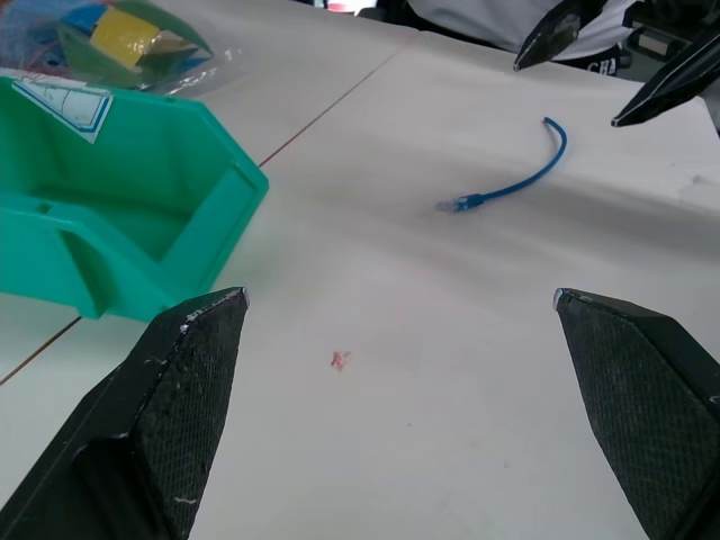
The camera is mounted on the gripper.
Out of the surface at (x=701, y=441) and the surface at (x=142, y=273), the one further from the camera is the surface at (x=142, y=273).
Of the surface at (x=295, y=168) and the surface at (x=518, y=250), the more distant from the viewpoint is the surface at (x=295, y=168).
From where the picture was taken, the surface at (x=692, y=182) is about 40.8 cm away.
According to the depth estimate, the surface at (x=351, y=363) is 23.3 cm from the camera.
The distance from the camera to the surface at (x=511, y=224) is 33.7 cm.
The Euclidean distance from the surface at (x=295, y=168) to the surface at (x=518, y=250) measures 18.8 cm.
